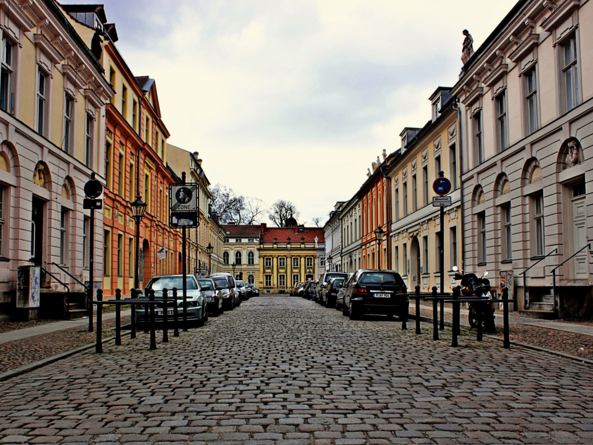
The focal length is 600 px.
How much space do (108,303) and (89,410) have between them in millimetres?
4809

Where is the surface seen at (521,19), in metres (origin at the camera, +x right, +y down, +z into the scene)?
(7.14, -6.43, 19.25)

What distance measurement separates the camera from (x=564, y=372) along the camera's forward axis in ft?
25.5

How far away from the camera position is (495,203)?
73.1 ft

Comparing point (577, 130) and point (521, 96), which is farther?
point (521, 96)

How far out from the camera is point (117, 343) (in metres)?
11.3

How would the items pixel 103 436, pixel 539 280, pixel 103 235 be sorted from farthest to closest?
pixel 103 235, pixel 539 280, pixel 103 436

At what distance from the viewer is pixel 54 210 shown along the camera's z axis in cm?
2027

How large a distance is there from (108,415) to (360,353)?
5.11 m

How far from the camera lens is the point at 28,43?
1807 centimetres

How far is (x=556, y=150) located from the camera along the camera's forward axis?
17553 millimetres

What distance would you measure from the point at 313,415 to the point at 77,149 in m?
19.9

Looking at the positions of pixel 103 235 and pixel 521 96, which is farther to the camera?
pixel 103 235

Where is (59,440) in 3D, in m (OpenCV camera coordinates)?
(-1.80, 1.66, 4.55)

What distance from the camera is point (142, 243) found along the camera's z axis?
115ft

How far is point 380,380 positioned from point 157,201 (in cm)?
3476

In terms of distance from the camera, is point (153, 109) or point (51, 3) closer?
point (51, 3)

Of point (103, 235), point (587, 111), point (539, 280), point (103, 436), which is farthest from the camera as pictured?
point (103, 235)

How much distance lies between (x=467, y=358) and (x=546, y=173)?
10812mm

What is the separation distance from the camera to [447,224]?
93.1ft

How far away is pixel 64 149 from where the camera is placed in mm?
21485

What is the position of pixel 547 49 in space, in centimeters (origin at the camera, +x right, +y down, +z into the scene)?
(749, -517, 1816)

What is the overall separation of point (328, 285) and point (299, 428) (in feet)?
81.4
